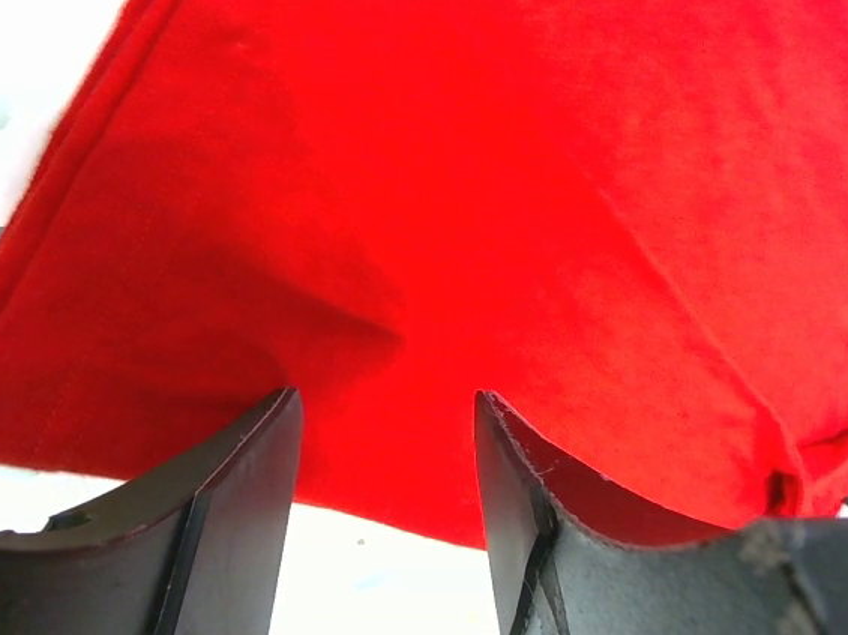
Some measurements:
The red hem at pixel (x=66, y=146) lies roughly 9 centimeters from the fingertips.
